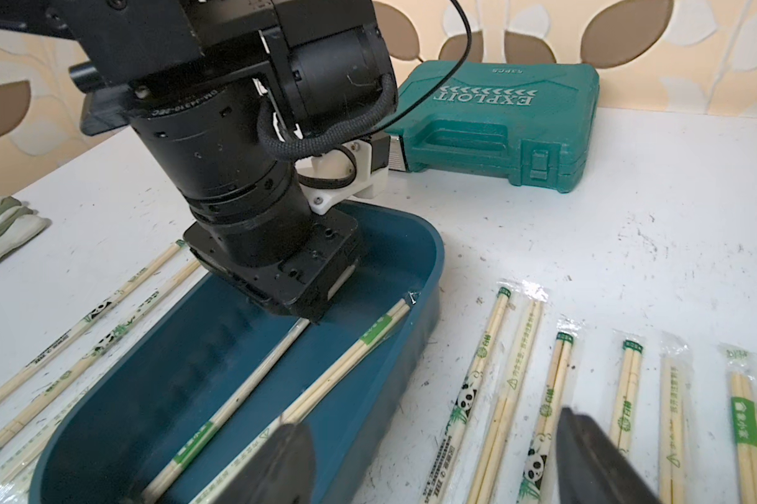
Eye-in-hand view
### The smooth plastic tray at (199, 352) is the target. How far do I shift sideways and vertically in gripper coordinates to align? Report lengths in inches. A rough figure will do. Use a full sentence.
The gripper should go 7 in to the left and 6 in down.

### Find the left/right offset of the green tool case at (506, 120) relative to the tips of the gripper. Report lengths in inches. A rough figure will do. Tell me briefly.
For the green tool case: 3 in to the right.

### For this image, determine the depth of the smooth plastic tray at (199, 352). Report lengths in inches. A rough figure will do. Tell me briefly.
Somewhere near 12 in.

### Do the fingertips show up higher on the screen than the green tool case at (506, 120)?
No.

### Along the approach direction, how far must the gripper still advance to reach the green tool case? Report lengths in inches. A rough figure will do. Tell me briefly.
Something like 15 in.

